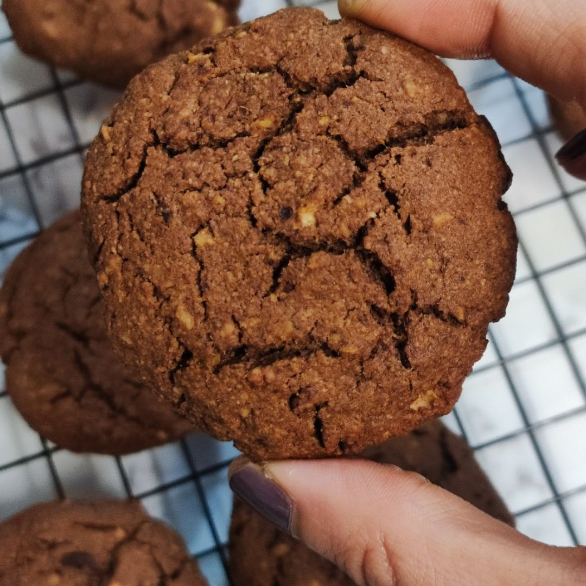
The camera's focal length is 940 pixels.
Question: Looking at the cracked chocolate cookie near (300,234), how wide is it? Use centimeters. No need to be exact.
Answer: Maybe 8cm.

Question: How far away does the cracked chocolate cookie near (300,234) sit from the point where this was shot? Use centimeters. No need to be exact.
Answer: Estimated at 16cm.

